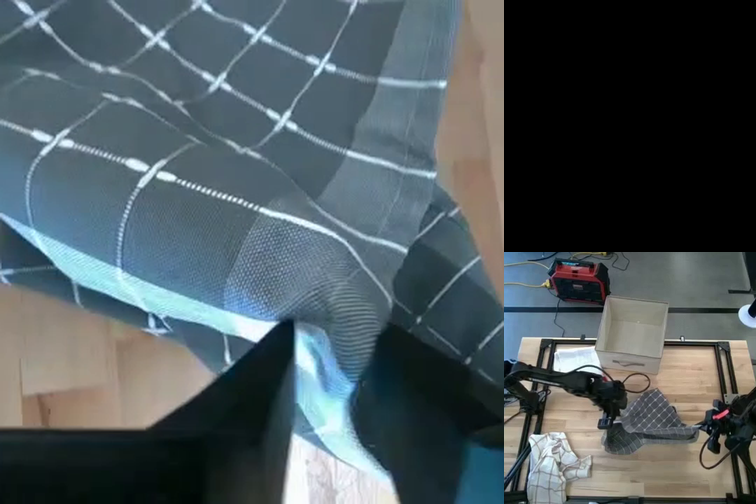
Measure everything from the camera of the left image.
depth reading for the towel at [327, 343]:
10.3 centimeters.
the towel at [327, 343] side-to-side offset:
0.3 centimeters left.
